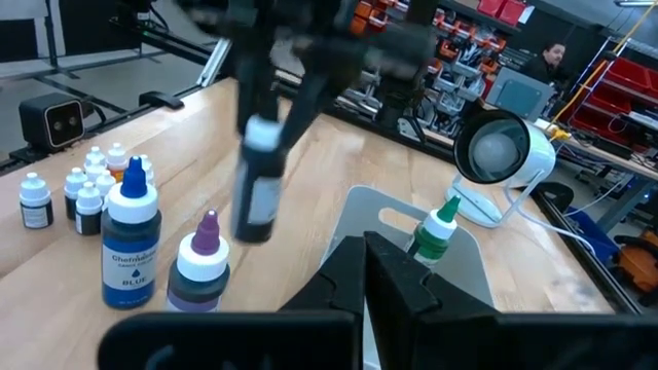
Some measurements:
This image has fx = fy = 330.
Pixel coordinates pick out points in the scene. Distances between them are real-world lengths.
the spot at pixel (626, 141) → the spot at pixel (121, 315) length: 478 cm
distance between the spot at pixel (283, 90) and the spot at pixel (207, 287): 59 cm
estimated 3D distance, the spot at pixel (527, 72) to the spot at pixel (583, 191): 214 cm
range delta the spot at pixel (583, 191) minus the spot at pixel (527, 72): 140 cm
viewer distance to the spot at pixel (535, 220): 59 cm
farthest of the spot at pixel (121, 315) and the spot at pixel (283, 90): the spot at pixel (283, 90)
the spot at pixel (207, 287) depth estimate: 19 cm
